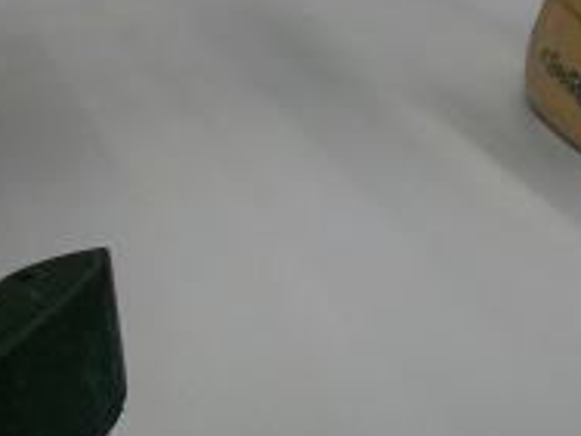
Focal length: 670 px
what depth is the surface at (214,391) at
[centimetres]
21.1 centimetres
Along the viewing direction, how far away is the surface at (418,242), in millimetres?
243 millimetres
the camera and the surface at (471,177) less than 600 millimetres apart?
yes
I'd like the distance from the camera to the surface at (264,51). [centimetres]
35.2 centimetres
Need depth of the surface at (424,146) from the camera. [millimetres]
282 millimetres
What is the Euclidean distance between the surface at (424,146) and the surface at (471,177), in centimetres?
2.7 centimetres
